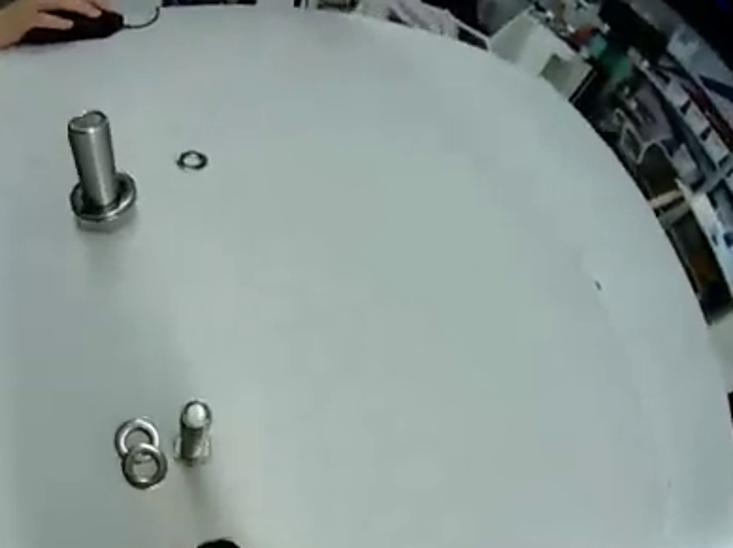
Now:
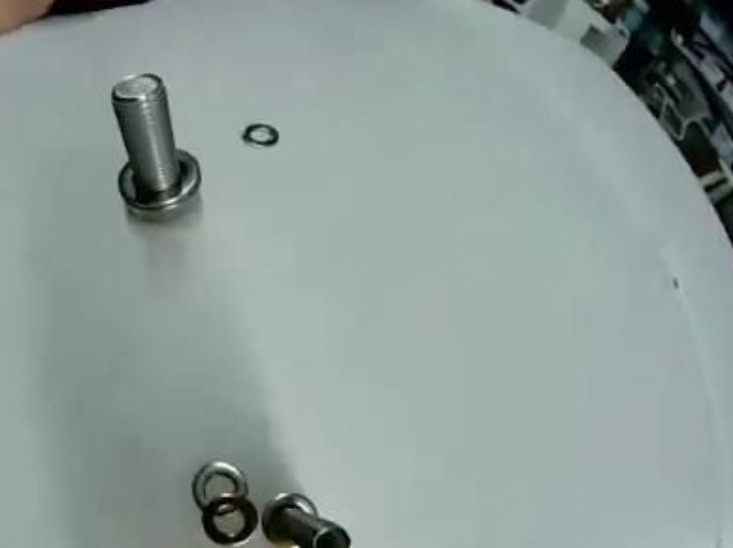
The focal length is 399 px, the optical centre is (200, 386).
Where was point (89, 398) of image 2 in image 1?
[39, 373]
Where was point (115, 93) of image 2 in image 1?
[70, 125]
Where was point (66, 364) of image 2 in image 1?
[22, 346]
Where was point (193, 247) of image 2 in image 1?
[131, 254]
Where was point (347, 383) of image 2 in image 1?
[252, 360]
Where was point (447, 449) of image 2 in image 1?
[344, 416]
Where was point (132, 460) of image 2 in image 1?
[73, 423]
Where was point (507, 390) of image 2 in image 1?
[405, 368]
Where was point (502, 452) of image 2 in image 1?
[400, 421]
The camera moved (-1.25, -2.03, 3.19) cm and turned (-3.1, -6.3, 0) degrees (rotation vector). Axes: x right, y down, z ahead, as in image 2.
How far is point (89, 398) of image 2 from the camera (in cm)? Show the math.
Match in image 1: (39, 373)
Lens distortion: too large to triangulate
Depth by eye: about 15.1 cm
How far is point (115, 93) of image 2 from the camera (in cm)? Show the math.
Match in image 1: (70, 125)
Lens distortion: too large to triangulate
Depth by eye: about 10.6 cm
